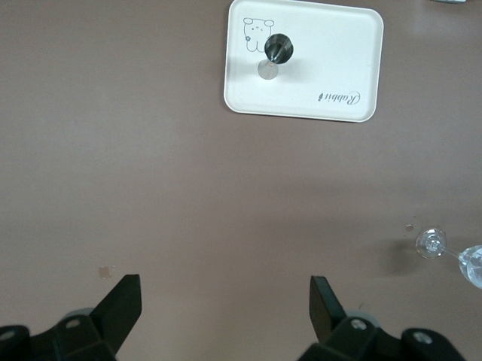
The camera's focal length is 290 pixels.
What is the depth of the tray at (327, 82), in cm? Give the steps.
Real span ≈ 30.8 cm
Edges: (227, 53), (379, 65)
Span in pixels = √((379 - 227)² + (65 - 53)²) = 152 px
Distance from the camera = focal length · real span / span in pixels = 290 · 30.8 / 152 = 58.8 cm
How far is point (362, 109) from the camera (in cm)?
59.3
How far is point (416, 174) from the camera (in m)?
0.618
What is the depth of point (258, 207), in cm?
60.0
